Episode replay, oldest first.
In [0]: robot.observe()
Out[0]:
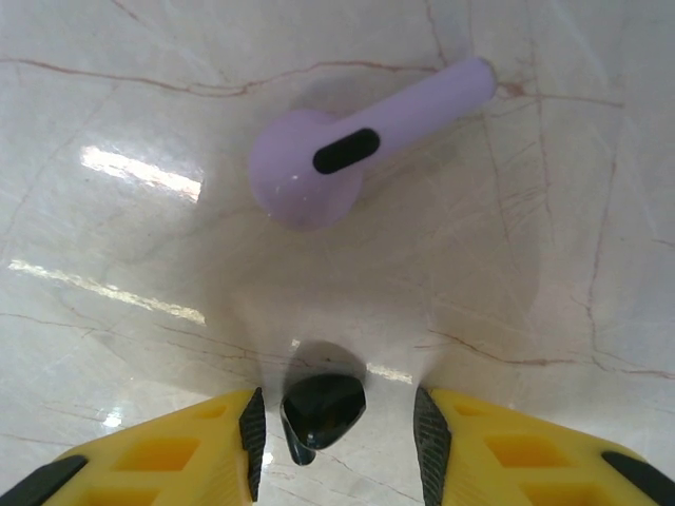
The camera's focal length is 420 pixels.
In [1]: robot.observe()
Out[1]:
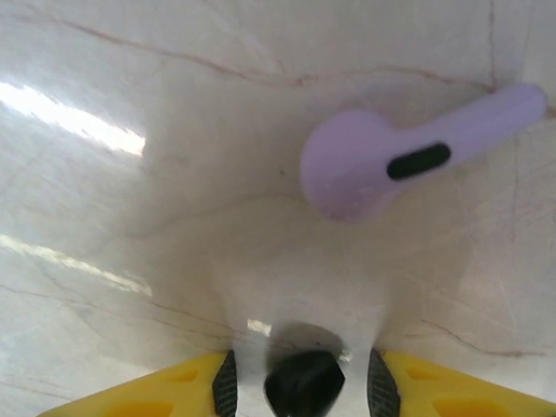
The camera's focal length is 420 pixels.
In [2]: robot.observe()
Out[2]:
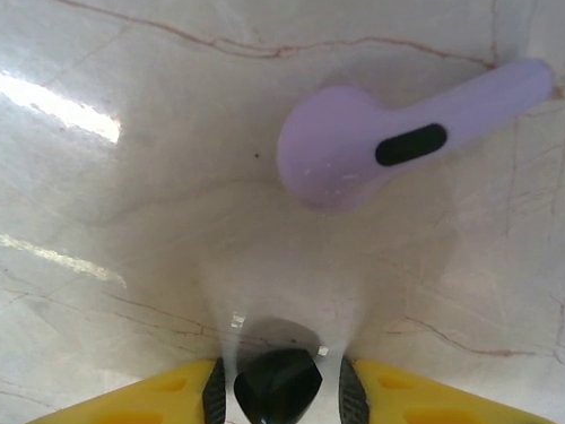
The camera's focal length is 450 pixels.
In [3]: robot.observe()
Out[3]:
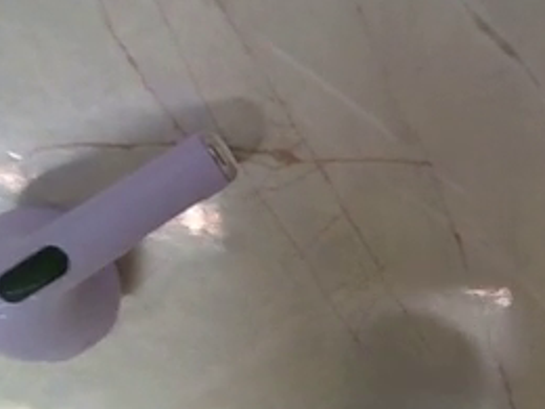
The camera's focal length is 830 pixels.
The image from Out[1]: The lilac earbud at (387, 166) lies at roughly 1.9 inches from the camera.
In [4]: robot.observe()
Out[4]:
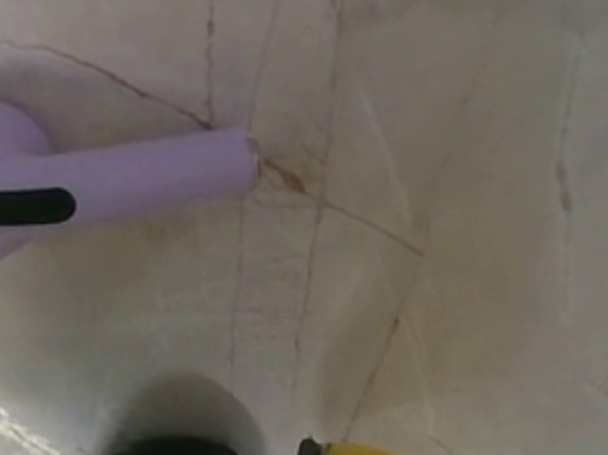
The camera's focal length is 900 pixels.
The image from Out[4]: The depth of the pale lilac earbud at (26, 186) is 2.7 inches.
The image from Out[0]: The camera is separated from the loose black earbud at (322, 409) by 3.3 inches.
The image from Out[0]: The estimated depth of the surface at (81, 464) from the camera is 2.4 inches.
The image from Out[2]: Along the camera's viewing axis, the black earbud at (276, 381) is 3.2 inches out.
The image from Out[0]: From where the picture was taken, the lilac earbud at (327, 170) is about 1.8 inches away.
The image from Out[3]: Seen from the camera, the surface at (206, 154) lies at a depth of 3.1 inches.
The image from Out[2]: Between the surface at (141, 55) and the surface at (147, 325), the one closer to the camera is the surface at (141, 55).
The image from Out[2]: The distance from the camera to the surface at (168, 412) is 2.7 inches.
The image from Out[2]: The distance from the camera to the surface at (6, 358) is 3.5 inches.
